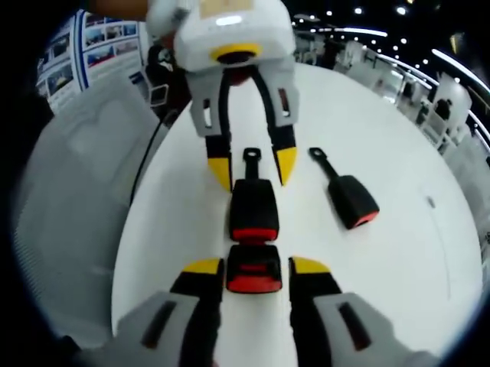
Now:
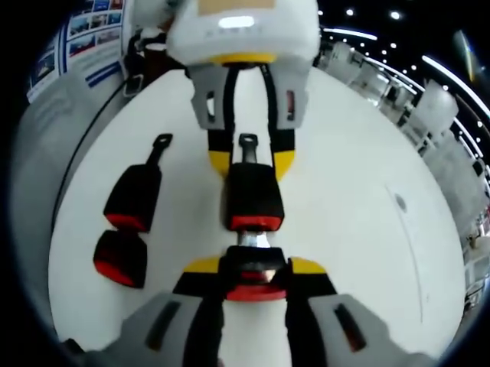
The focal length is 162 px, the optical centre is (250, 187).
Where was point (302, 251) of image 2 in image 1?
[379, 242]
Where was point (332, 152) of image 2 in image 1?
[382, 163]
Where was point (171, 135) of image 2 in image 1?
[258, 150]
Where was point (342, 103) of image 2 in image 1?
[374, 112]
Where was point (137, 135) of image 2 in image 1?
hidden
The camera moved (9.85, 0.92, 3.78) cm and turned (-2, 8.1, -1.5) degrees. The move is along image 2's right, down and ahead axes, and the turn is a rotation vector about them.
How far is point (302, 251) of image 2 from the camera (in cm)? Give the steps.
Match in image 1: (379, 242)
Lens distortion: too large to triangulate
Depth by eye: about 14.8 cm
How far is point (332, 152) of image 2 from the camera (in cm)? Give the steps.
Match in image 1: (382, 163)
Lens distortion: too large to triangulate
Depth by eye: about 26.0 cm
